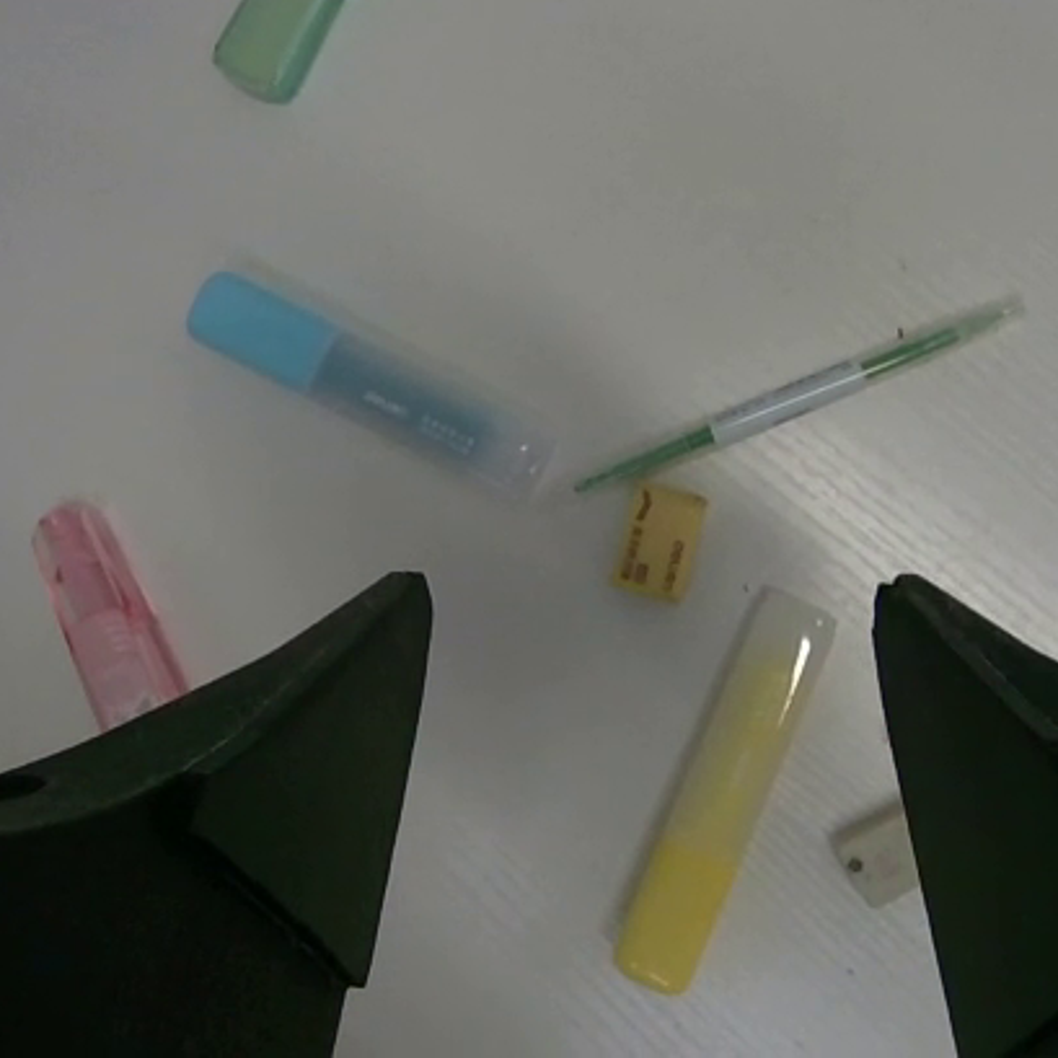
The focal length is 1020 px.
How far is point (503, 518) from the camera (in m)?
0.313
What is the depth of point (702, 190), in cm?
31.6
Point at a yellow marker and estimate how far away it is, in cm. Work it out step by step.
Pixel: (691, 865)
Edge pixels: (644, 982), (802, 605)
Span in pixels = √((802 - 644)² + (982 - 605)²) = 409 px
True span ≈ 11.7 cm
Depth = focal length × true span / span in pixels = 1020 × 11.7 / 409 = 29.2 cm
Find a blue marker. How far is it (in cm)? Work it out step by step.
Pixel: (272, 334)
Edge pixels: (198, 297), (545, 465)
Span in pixels = √((545 - 198)² + (465 - 297)²) = 386 px
True span ≈ 11.7 cm
Depth = focal length × true span / span in pixels = 1020 × 11.7 / 386 = 30.9 cm
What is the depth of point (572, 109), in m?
0.320
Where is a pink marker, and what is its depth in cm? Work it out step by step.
Pixel: (117, 645)
Edge pixels: (63, 625), (141, 591)
Span in pixels = √((141 - 63)² + (625 - 591)²) = 85 px
True span ≈ 2.6 cm
Depth = focal length × true span / span in pixels = 1020 × 2.6 / 85 = 31.2 cm
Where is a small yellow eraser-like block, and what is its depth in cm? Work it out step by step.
Pixel: (663, 516)
Edge pixels: (647, 593), (672, 490)
Span in pixels = √((672 - 647)² + (593 - 490)²) = 106 px
True span ≈ 3.1 cm
Depth = focal length × true span / span in pixels = 1020 × 3.1 / 106 = 29.8 cm
